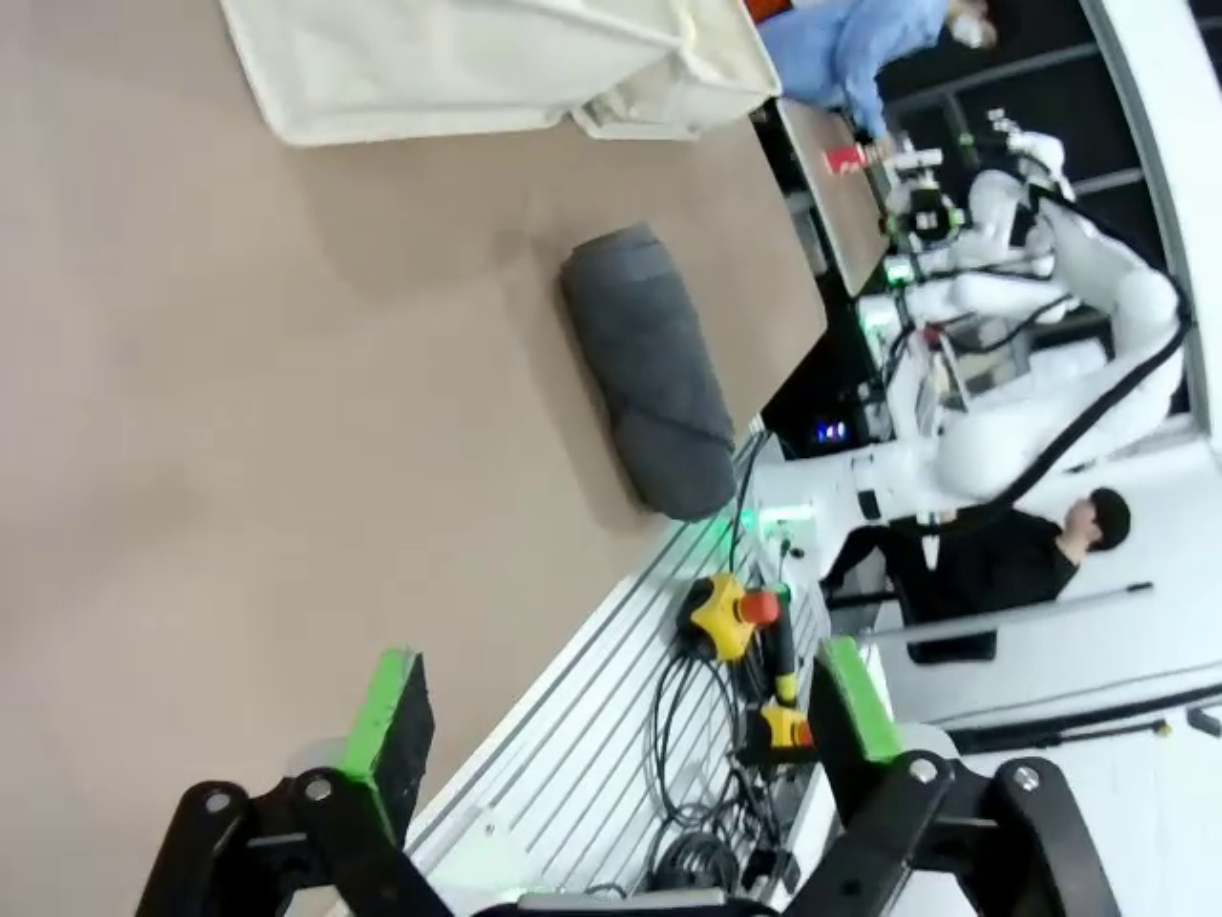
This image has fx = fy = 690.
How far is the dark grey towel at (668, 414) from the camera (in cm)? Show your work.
Real span: about 20.1 cm
Edges: (604, 238), (705, 516)
Span in pixels = sqrt((705 - 604)^2 + (516 - 238)^2) = 296 px
Distance = focal length * real span / span in pixels = 690 * 20.1 / 296 = 46.9 cm
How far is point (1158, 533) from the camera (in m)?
2.60
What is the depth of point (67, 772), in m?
0.17
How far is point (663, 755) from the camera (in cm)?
69.4
